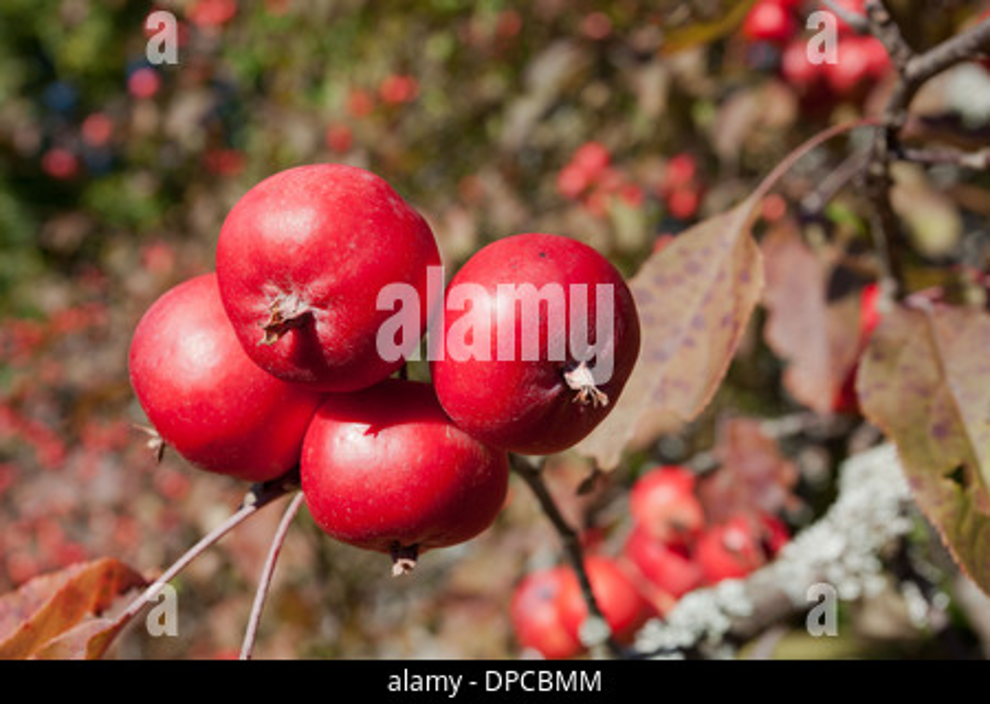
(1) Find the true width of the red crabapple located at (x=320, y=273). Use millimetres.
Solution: I'd say 29 mm.
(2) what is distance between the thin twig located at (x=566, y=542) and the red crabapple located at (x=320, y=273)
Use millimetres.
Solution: Approximately 74 mm.
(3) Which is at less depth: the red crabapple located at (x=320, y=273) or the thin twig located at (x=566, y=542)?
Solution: The red crabapple is the nearer one.
